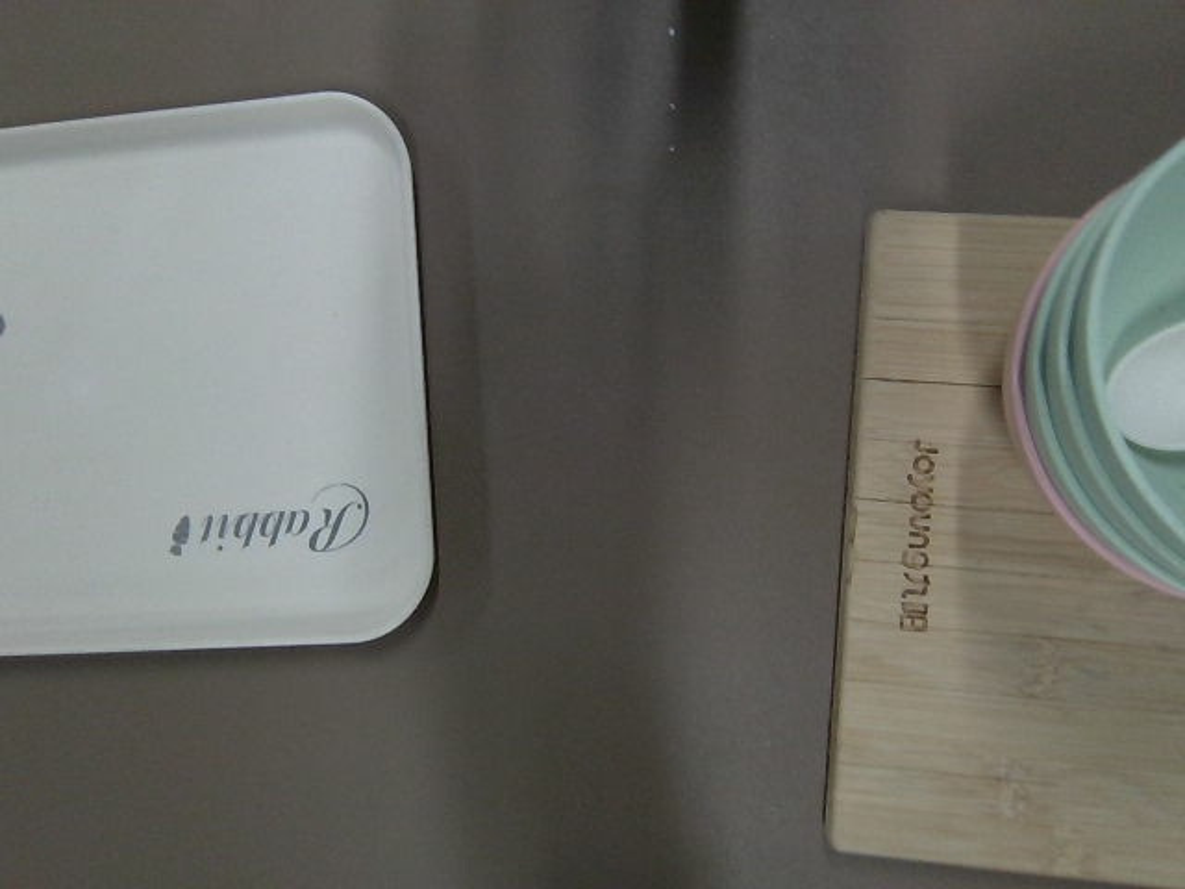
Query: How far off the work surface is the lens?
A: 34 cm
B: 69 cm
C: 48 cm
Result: A
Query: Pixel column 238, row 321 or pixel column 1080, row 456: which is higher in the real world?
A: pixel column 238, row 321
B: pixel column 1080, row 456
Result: B
